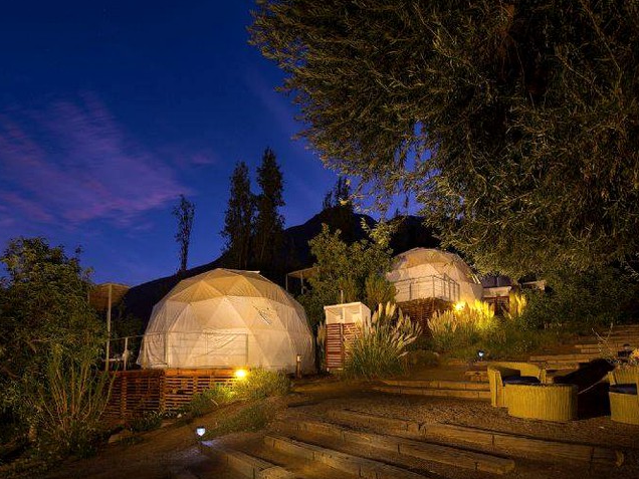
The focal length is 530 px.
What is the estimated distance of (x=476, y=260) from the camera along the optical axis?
9583 mm

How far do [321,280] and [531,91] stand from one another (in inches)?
740

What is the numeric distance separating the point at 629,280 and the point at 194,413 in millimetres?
13276

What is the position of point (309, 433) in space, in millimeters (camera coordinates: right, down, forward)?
(-143, 2844, 7764)

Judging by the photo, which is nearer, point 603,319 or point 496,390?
point 496,390

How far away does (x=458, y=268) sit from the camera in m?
27.4

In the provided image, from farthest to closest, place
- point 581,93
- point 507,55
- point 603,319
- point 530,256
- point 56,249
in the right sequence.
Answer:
point 603,319 > point 56,249 > point 530,256 > point 507,55 > point 581,93

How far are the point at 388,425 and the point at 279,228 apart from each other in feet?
98.4

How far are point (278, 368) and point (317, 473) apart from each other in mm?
12482

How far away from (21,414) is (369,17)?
30.5 ft

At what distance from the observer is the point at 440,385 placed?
1076 cm

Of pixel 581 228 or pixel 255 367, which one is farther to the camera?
pixel 255 367

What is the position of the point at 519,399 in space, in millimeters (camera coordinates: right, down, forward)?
(2540, 2027, 6790)

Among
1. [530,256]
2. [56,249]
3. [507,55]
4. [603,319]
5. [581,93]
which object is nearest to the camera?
[581,93]

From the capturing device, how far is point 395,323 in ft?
57.3

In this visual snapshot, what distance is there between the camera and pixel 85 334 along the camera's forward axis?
33.1ft

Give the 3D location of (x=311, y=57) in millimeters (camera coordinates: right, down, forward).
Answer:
(-109, -2586, 7469)

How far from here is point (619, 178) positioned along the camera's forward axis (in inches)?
255

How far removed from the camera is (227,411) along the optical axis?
11.2 m

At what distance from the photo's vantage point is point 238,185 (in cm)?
3799

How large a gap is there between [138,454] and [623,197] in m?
8.31

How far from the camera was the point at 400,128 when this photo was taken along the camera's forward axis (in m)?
7.98

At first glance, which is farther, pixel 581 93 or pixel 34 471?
pixel 34 471
